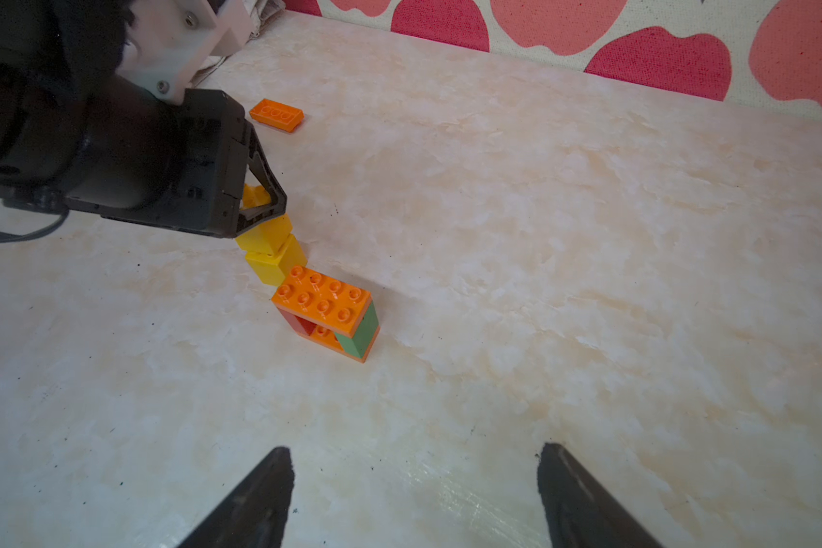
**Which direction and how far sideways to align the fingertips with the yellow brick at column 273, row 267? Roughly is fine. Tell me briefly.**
Roughly 0.11 meters left for the yellow brick at column 273, row 267.

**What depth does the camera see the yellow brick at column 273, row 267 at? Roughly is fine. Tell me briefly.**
Maybe 0.26 meters.

